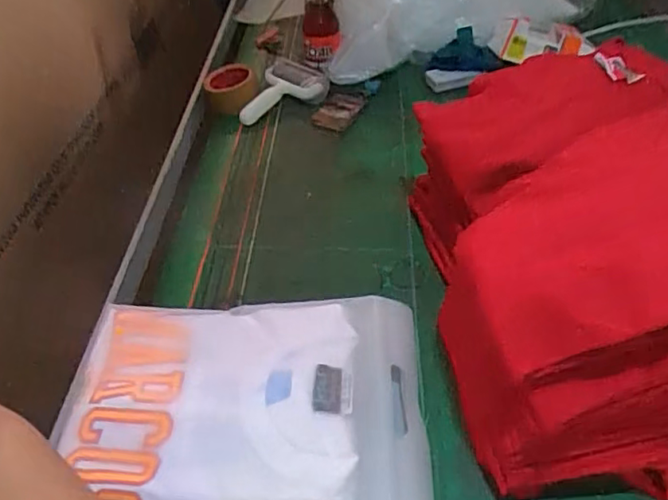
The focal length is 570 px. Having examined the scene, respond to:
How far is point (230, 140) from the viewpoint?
0.989 meters

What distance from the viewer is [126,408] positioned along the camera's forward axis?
541 millimetres

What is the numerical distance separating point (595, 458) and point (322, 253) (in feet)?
1.817

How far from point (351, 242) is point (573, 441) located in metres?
0.526

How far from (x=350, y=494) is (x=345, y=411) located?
7.7 centimetres

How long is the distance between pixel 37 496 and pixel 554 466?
411 millimetres

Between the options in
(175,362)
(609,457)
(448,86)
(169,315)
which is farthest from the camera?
(448,86)

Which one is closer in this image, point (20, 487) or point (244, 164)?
point (20, 487)

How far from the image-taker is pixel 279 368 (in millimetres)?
556

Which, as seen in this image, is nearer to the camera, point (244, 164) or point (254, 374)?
point (254, 374)

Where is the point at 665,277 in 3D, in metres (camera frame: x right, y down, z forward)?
(0.222, 0.019, 0.401)

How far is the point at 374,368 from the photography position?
1.914 ft

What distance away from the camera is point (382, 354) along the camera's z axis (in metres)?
0.598

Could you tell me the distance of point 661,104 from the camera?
20.11 inches

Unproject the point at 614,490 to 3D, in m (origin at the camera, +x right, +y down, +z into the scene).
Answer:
(0.250, 0.216, 0.524)

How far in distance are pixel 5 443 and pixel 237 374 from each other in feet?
0.727

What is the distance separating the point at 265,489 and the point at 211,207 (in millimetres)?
534

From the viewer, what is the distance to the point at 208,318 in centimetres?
62.8

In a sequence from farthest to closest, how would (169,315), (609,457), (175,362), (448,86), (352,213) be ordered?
(448,86)
(352,213)
(169,315)
(175,362)
(609,457)

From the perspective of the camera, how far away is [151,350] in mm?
591

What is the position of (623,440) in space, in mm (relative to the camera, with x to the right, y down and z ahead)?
(235, 157, 480)

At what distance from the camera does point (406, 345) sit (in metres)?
0.632

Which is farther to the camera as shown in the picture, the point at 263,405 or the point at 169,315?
the point at 169,315
